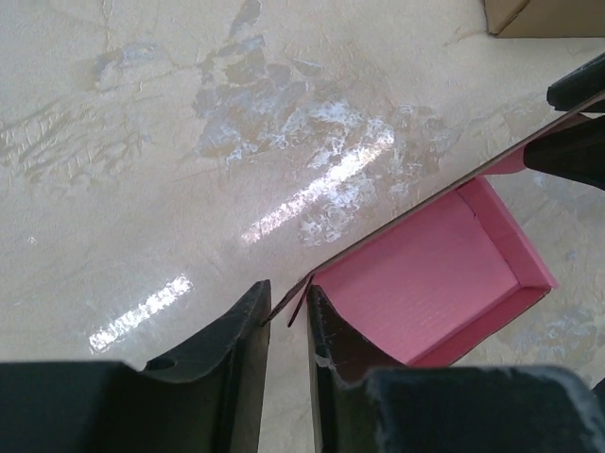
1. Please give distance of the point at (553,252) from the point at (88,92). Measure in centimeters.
31.5 cm.
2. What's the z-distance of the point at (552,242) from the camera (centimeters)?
24.1 cm.
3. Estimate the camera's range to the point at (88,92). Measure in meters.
0.227 m.
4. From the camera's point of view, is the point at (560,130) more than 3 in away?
Yes.
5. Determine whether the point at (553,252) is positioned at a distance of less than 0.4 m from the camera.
Yes.
